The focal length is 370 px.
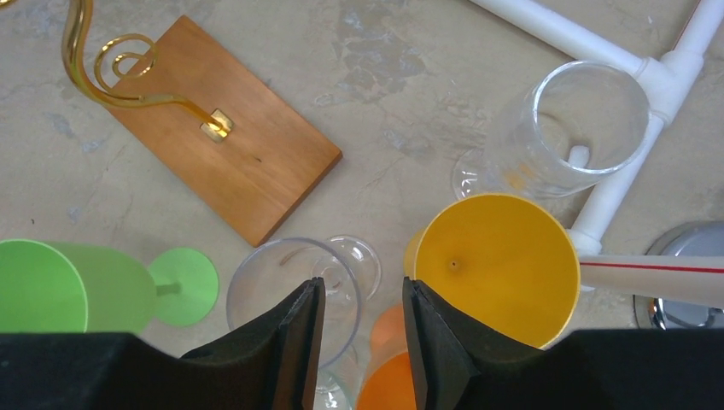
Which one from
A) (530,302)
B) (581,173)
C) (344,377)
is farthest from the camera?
(344,377)

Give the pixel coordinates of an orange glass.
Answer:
(388,384)

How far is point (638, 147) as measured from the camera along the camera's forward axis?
0.583ft

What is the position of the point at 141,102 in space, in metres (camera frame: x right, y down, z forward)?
(-0.156, -0.073, 0.251)

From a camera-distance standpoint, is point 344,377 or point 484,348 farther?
point 344,377

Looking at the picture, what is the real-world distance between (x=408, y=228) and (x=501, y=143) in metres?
0.148

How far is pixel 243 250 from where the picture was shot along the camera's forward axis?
35.7cm

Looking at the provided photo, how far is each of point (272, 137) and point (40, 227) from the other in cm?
25.5

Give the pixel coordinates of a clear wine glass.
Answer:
[256,273]

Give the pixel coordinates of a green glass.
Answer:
[51,287]

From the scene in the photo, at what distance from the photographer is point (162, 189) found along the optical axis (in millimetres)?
366

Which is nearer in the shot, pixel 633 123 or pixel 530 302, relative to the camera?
pixel 633 123

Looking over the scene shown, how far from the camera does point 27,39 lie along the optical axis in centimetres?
38.6

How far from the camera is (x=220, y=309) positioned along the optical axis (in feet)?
1.159

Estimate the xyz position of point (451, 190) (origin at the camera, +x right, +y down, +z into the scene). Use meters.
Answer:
(0.079, -0.017, 0.356)

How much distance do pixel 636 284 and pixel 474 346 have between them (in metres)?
0.193

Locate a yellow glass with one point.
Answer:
(495,265)

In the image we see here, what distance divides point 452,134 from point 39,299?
0.345 m

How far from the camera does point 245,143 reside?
1.138 feet

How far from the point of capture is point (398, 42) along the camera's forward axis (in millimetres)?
373

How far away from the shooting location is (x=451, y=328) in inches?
3.81
